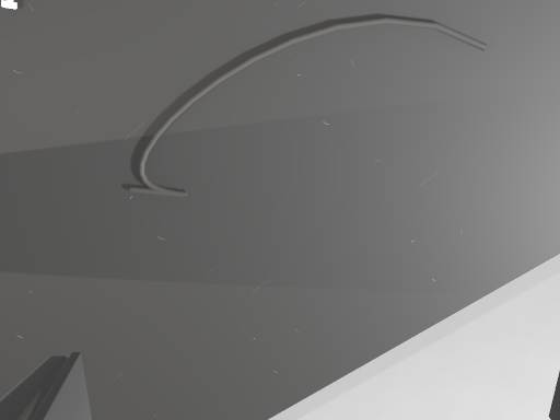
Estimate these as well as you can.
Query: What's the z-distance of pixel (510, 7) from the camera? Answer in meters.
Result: Depth: 0.36m.
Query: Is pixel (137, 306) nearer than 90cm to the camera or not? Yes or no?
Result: Yes.
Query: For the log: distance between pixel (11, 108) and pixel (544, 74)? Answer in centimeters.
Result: It's about 39cm.
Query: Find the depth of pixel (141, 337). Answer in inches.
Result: Approximately 18in.
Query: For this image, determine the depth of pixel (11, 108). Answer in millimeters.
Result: Around 387mm.
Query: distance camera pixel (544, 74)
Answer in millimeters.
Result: About 377mm from the camera.
